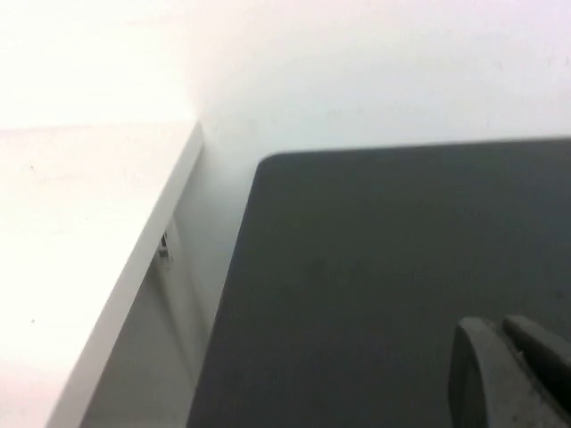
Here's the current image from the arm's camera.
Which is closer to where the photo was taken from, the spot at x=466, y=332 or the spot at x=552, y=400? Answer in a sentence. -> Between the spot at x=466, y=332 and the spot at x=552, y=400, the lens is nearest to the spot at x=552, y=400.
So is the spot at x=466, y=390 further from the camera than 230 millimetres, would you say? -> no
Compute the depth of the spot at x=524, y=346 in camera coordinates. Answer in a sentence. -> The distance between the lens and the spot at x=524, y=346 is 99 millimetres.
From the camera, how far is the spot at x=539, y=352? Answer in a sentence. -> From the viewpoint of this photo, the spot at x=539, y=352 is 97 millimetres away.
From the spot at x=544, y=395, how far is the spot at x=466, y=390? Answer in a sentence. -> The Euclidean distance from the spot at x=544, y=395 to the spot at x=466, y=390 measures 22 millimetres.
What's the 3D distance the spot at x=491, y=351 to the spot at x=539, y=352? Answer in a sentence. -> The Euclidean distance from the spot at x=491, y=351 to the spot at x=539, y=352 measures 9 millimetres.
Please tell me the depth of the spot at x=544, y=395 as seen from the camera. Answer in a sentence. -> The range from the camera to the spot at x=544, y=395 is 83 millimetres.
